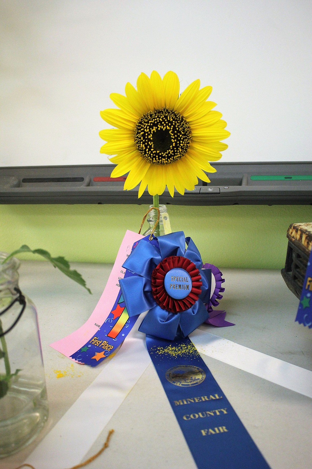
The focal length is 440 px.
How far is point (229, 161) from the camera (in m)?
0.677
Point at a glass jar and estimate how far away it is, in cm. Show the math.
Pixel: (154, 220)
Endpoints: (155, 235), (159, 204)
Apparent span = √((159 − 155)² + (235 − 204)²) = 31 px
True span ≈ 3.6 cm
Depth = focal length × true span ÷ apparent span = 440 × 3.6 ÷ 31 = 51.1 cm
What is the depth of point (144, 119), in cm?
43.2
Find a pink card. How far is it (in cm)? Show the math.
Pixel: (102, 303)
Endpoints: (68, 357), (139, 234)
Apparent span = √((139 − 68)² + (357 − 234)²) = 142 px
True span ≈ 16.2 cm
Depth = focal length × true span ÷ apparent span = 440 × 16.2 ÷ 142 = 50.2 cm
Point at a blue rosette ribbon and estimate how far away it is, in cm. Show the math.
Pixel: (167, 285)
Endpoints: (160, 237), (174, 339)
Apparent span = √((174 − 160)² + (339 − 237)²) = 103 px
True span ≈ 10.8 cm
Depth = focal length × true span ÷ apparent span = 440 × 10.8 ÷ 103 = 46.1 cm
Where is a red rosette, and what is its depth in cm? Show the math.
Pixel: (161, 289)
Endpoints: (174, 312), (176, 255)
Apparent span = √((176 − 174)² + (312 − 255)²) = 57 px
True span ≈ 5.9 cm
Depth = focal length × true span ÷ apparent span = 440 × 5.9 ÷ 57 = 45.5 cm
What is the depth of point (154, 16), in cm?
65.1
